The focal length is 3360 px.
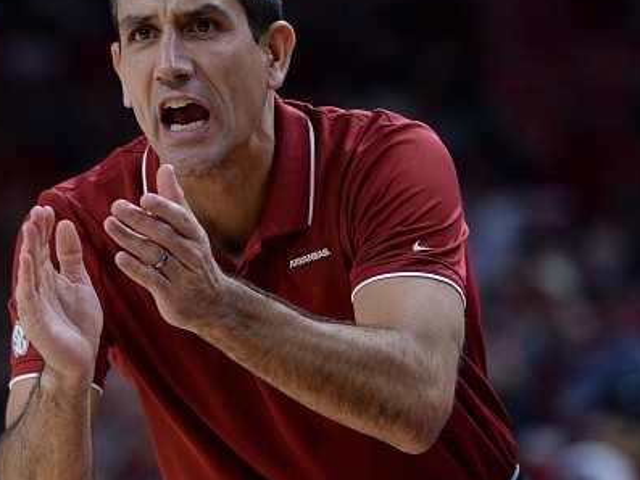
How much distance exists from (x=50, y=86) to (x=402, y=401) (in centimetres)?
1672

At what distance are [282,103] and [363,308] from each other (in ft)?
4.22

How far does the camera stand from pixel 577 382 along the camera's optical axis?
56.1ft

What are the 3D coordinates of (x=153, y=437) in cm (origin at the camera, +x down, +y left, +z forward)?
(49, 41, 827)

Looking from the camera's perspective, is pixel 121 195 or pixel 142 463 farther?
pixel 142 463

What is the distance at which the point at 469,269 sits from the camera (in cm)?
801

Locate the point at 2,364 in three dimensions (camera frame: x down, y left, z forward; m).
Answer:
(0.72, 1.84, 19.45)

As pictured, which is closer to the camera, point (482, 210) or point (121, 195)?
point (121, 195)

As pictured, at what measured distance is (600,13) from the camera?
24422mm

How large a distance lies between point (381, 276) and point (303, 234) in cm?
57

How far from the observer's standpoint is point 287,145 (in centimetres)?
807

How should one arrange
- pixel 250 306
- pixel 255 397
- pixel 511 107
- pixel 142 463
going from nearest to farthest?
pixel 250 306 < pixel 255 397 < pixel 142 463 < pixel 511 107

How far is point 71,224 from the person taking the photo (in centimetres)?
723

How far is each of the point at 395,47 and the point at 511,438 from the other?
1594 centimetres

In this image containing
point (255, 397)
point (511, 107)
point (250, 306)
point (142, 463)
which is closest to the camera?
point (250, 306)

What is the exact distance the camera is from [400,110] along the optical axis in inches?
886

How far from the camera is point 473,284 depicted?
817 centimetres

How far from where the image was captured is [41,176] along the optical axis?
21817mm

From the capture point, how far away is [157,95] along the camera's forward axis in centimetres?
751

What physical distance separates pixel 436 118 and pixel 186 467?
47.8 ft

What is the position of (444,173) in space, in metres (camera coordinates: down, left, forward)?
(-0.16, -0.29, 7.80)

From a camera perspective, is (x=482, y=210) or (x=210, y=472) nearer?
(x=210, y=472)

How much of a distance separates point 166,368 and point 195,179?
17.7 inches
